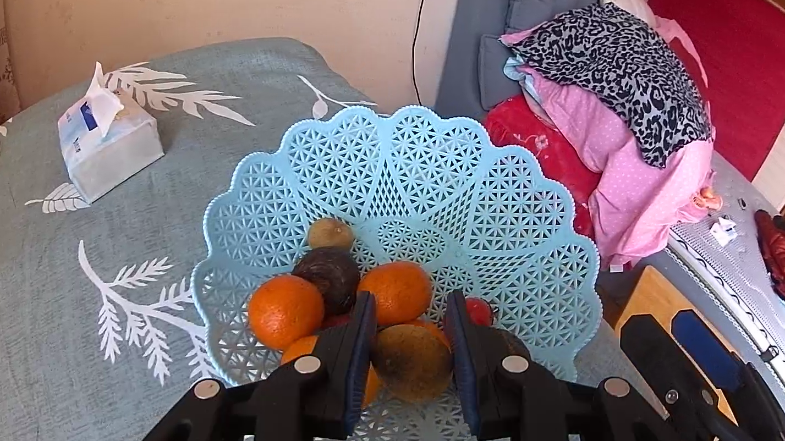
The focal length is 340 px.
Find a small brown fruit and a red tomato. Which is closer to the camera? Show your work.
Small brown fruit: at (327, 231), depth ~ 19.7 cm
Red tomato: at (483, 311), depth ~ 17.6 cm
Depths: 17.6 < 19.7
Answer: red tomato
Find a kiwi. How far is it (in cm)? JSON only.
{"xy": [409, 358], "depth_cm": 10.4}
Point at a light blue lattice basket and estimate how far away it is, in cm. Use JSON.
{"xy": [424, 189], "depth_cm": 24.3}
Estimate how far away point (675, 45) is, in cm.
135.1
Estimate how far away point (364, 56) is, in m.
1.210
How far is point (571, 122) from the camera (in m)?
1.117
